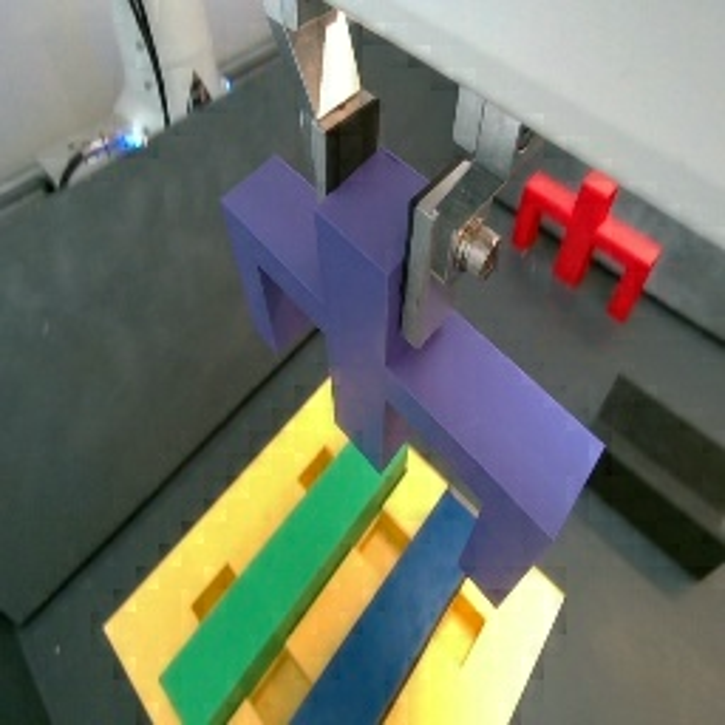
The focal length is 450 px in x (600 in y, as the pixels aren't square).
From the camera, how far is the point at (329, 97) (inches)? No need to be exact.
about 5 inches
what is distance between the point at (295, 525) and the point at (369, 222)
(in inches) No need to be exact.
about 9 inches
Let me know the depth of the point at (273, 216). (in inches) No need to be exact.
about 7 inches
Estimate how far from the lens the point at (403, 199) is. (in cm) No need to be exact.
about 13 centimetres
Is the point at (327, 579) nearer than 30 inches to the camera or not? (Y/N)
Y
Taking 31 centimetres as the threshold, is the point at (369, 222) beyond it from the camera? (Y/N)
N
